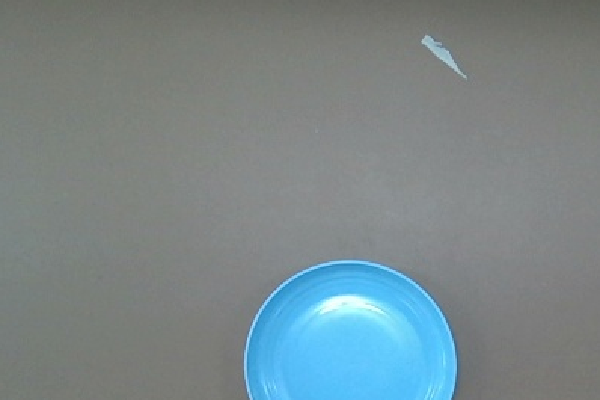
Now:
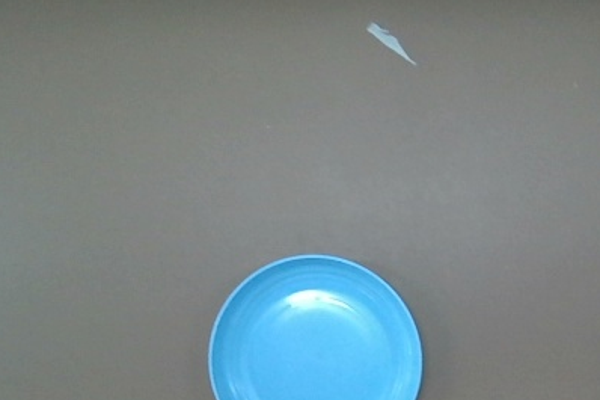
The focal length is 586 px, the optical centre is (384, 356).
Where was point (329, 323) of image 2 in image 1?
[365, 329]
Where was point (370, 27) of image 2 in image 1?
[424, 40]
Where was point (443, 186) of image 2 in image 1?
[487, 200]
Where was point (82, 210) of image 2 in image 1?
[126, 203]
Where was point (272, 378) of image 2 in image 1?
[305, 380]
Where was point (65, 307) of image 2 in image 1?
[103, 297]
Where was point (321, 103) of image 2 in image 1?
[371, 111]
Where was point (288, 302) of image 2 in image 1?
[326, 306]
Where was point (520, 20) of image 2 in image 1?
[573, 41]
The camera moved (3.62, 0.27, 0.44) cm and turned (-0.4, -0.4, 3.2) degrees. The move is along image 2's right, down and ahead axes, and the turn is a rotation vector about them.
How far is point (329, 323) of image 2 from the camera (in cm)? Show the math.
In image 1: (365, 329)
Lens distortion: small
Corrected for the turn = (365, 329) rotated by (0.4, 0.4, -3.2) degrees = (367, 326)
Parallax in x = 367 - 329 = 38 px
Pixels from centre = 367 - 384 = -17 px
Depth = (focal length × move right - pixels from centre × move ahead) / parallax = (586 × 3.62 - (-17) × 0.44) / 38 = (2121.32 - (-7.48)) / 38 = 2128.8 / 38 = 56.0 cm
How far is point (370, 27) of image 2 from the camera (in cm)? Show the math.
In image 1: (424, 40)
Lens distortion: small
Corrected for the turn = (424, 40) rotated by (0.4, 0.4, -3.2) degrees = (410, 33)
Parallax in x = 410 - 370 = 40 px
Pixels from centre = 410 - 384 = 26 px
Depth = (focal length × move right - pixels from centre × move ahead) / parallax = (586 × 3.62 - 26 × 0.44) / 40 = (2121.32 - 11.44) / 40 = 2109.88 / 40 = 52.7 cm
